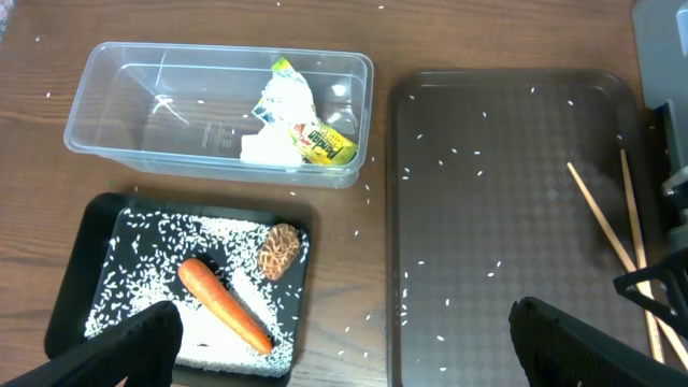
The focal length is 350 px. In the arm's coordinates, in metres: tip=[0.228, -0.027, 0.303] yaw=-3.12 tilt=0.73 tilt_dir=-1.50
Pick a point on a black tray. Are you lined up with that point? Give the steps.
Black tray: at (507, 215)
Where the gripper would land, going straight down: (357, 297)
Error right in the picture ≈ 0.174 m
Error up in the picture ≈ 0.092 m
Picture right, in the arm's axes = (cos(yaw), sin(yaw)) = (cos(-3.12), sin(-3.12)) = (-1.000, -0.022)
Picture up, in the arm's axes = (-sin(yaw), cos(yaw)) = (0.022, -1.000)
Move = error right × picture right + error up × picture up = 0.174 × (-1.000, -0.022) + 0.092 × (0.022, -1.000) = (-0.172, -0.096) m
New position = tip + move = (0.228, -0.027) + (-0.172, -0.096) = (0.056, -0.123) m
Distance to move = √((-0.172)² + (-0.096)²) = 0.197 m
Lined up (within 0.02 m)? 0.197 ≥ 0.02, so no
